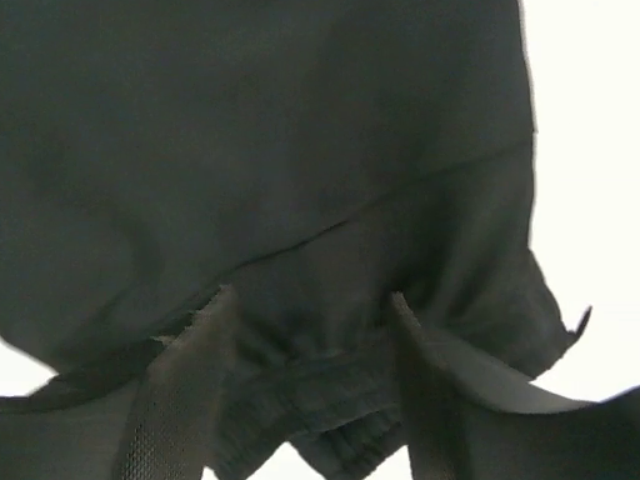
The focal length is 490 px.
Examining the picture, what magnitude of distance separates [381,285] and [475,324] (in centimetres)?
4.5

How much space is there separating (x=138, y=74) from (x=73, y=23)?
29 millimetres

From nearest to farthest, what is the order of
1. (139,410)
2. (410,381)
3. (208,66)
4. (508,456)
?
(508,456)
(139,410)
(410,381)
(208,66)

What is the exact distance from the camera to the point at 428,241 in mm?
200

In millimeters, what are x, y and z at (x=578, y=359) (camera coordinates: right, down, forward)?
(143, 66, 264)

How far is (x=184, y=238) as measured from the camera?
20.5 centimetres

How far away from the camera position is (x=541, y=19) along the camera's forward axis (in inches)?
7.55

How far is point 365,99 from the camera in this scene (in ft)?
0.615

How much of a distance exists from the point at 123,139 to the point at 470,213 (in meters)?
0.142

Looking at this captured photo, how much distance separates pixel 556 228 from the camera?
0.231 m

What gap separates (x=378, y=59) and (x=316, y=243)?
0.076 m

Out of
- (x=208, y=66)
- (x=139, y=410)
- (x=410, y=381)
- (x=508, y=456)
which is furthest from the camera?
(x=208, y=66)

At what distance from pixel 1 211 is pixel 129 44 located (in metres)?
0.091

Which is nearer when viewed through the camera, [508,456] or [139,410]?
[508,456]

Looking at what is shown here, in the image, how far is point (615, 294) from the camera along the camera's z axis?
247 mm

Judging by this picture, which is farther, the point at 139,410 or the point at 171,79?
the point at 171,79

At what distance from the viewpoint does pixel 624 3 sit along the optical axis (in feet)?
0.626

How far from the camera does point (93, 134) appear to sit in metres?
0.193

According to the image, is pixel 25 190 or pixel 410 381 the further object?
pixel 25 190

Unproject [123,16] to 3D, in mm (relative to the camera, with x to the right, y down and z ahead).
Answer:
(-72, -81, 176)

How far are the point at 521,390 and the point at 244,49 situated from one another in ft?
0.502

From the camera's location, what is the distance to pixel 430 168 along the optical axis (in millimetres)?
193

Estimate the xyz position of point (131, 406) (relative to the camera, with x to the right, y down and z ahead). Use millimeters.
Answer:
(-30, 27, 78)
